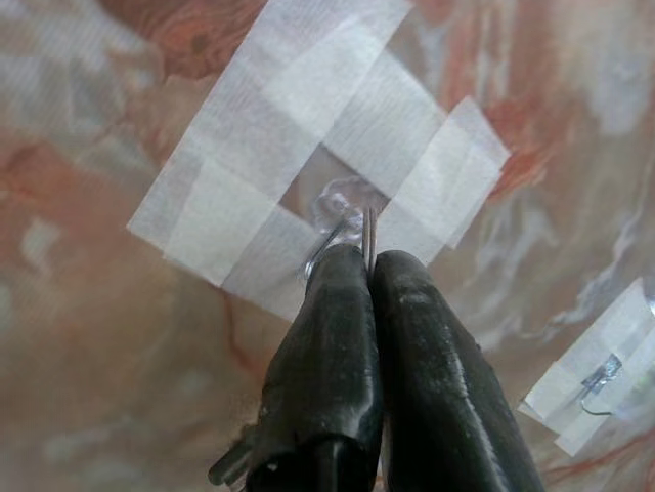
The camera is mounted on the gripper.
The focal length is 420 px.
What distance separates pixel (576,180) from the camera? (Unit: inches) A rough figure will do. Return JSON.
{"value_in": 7}
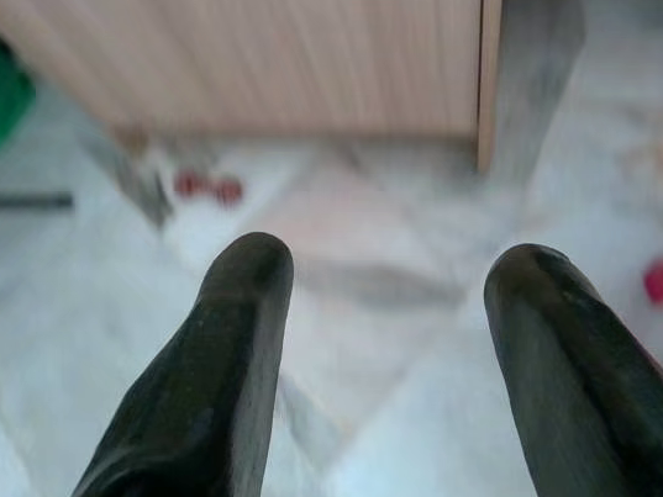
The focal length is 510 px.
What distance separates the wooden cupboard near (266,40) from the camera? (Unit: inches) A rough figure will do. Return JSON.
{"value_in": 22}
